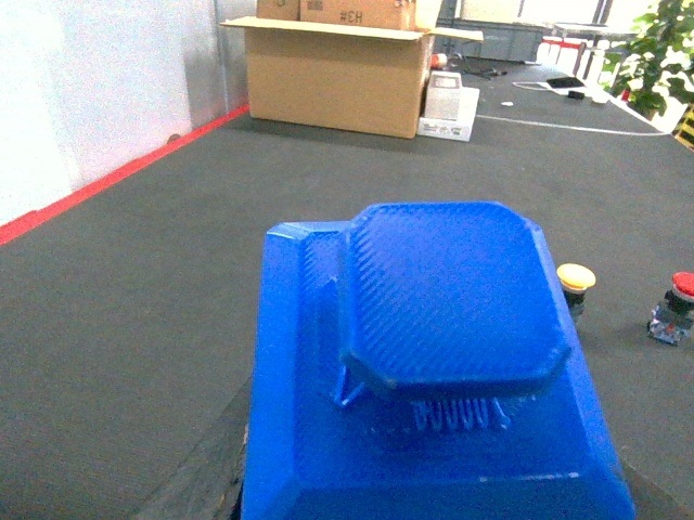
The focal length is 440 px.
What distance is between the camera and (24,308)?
0.50m

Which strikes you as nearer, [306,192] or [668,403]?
[668,403]

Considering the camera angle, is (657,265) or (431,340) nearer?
(431,340)

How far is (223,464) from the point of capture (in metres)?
0.07

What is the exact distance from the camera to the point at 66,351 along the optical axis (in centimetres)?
44.9

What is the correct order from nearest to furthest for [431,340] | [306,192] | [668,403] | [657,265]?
[431,340] < [668,403] < [657,265] < [306,192]

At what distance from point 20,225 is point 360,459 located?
2.698 feet

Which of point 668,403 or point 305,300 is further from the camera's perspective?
point 668,403

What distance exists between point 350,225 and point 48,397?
17.86 inches

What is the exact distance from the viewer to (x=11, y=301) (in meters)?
0.51

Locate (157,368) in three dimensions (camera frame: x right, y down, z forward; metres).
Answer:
(-0.200, 0.098, 0.436)

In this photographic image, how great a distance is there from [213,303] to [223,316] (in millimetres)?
32

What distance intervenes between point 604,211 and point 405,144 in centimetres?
49.1

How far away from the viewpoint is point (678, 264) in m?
0.68

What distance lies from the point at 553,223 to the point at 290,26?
0.73m

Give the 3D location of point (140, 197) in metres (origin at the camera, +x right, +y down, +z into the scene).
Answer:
(-0.385, -0.130, 0.771)

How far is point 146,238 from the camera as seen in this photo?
2.148 feet

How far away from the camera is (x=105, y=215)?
71.1 cm

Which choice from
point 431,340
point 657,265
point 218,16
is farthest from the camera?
point 218,16

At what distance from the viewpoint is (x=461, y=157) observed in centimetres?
105.7

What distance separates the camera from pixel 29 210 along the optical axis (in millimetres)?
719

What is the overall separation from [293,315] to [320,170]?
0.89 metres

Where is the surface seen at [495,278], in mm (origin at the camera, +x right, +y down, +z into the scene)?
(20, 1, 65)
